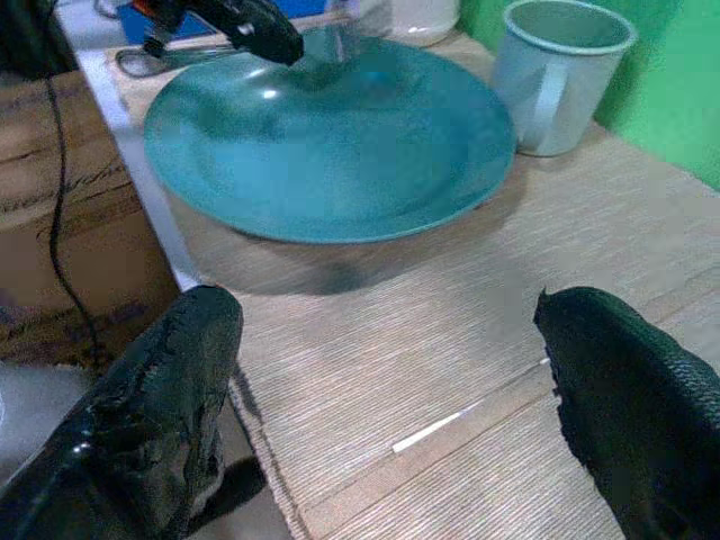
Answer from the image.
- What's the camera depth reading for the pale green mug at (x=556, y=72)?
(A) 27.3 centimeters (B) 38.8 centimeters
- (A)
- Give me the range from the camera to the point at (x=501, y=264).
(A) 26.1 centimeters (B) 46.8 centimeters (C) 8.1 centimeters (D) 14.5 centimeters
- (A)
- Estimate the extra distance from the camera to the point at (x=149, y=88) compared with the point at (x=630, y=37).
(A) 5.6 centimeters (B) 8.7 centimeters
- (B)
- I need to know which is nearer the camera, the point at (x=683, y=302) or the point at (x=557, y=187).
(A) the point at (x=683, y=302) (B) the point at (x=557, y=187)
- (A)
